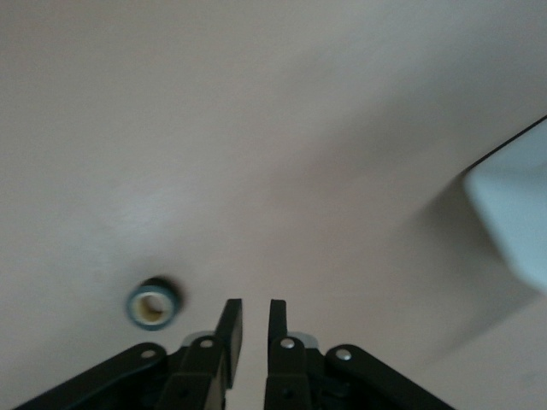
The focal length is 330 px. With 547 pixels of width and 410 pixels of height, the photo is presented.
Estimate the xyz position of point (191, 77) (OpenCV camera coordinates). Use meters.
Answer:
(-0.079, -0.124, 0.310)

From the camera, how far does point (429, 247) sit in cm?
34.8

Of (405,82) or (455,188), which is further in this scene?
(455,188)

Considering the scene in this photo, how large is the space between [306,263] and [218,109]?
0.179m

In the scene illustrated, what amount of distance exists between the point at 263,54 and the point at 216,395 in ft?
0.945

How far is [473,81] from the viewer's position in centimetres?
31.5

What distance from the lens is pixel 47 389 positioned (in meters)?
0.373

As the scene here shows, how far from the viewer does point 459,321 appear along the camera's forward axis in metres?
0.366

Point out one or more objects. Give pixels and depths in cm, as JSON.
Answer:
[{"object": "tape roll", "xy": [154, 305], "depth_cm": 34.8}]

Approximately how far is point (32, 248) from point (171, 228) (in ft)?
0.482

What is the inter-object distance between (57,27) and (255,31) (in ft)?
0.589

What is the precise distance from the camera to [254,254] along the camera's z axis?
1.136ft

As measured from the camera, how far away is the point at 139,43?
0.995 ft

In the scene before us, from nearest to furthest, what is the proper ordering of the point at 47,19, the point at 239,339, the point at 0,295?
the point at 239,339 < the point at 47,19 < the point at 0,295

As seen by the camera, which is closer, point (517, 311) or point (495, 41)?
point (495, 41)

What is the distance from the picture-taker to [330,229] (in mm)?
342

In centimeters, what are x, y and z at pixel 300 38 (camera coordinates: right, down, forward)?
(2.2, -15.8, 30.5)

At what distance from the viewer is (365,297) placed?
1.174 feet
